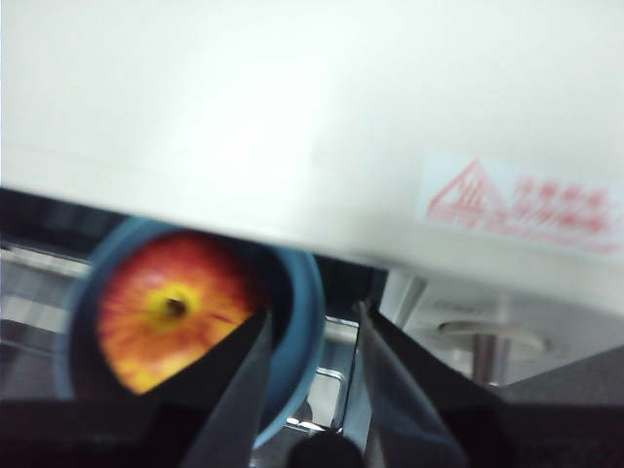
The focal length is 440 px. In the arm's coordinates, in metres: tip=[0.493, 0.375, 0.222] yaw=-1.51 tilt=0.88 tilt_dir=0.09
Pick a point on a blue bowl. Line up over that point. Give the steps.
Blue bowl: at (289, 270)
Where the gripper would land: (328, 415)
Gap right in the image ≈ -0.015 m
Gap up in the image ≈ 0.043 m
Image right, in the arm's axes = (cos(yaw), sin(yaw)) = (cos(-1.51), sin(-1.51)) = (0.061, -0.998)
Image up, in the arm's axes = (-sin(yaw), cos(yaw)) = (0.998, 0.061)
Move = gap right · image right + gap up · image up = -0.015 · (0.061, -0.998) + 0.043 · (0.998, 0.061) = (0.042, 0.018) m
New position = tip + move = (0.493, 0.375) + (0.042, 0.018) = (0.535, 0.393) m
Length of the move = √(0.042² + 0.018²) = 0.046 m
Already lined up (within 0.02 m)? 0.046 ≥ 0.02, so no
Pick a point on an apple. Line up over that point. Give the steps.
Apple: at (182, 290)
Where the gripper would land: (328, 415)
Gap right in the image ≈ -0.058 m
Gap up in the image ≈ 0.034 m
Image right, in the arm's axes = (cos(yaw), sin(yaw)) = (cos(-1.51), sin(-1.51)) = (0.061, -0.998)
Image up, in the arm's axes = (-sin(yaw), cos(yaw)) = (0.998, 0.061)
Move = gap right · image right + gap up · image up = -0.058 · (0.061, -0.998) + 0.034 · (0.998, 0.061) = (0.030, 0.060) m
New position = tip + move = (0.493, 0.375) + (0.030, 0.060) = (0.523, 0.435) m
Length of the move = √(0.030² + 0.060²) = 0.067 m
Already lined up (within 0.02 m)? 0.067 ≥ 0.02, so no
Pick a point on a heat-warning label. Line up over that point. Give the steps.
Heat-warning label: at (478, 197)
Where the gripper would land: (328, 415)
Gap right in the image ≈ 0.044 m
Gap up in the image ≈ 0.036 m
Image right, in the arm's axes = (cos(yaw), sin(yaw)) = (cos(-1.51), sin(-1.51)) = (0.061, -0.998)
Image up, in the arm's axes = (-sin(yaw), cos(yaw)) = (0.998, 0.061)
Move = gap right · image right + gap up · image up = 0.044 · (0.061, -0.998) + 0.036 · (0.998, 0.061) = (0.039, -0.042) m
New position = tip + move = (0.493, 0.375) + (0.039, -0.042) = (0.532, 0.333) m
Length of the move = √(0.039² + (-0.042)²) = 0.057 m
Already lined up (within 0.02 m)? 0.057 ≥ 0.02, so no
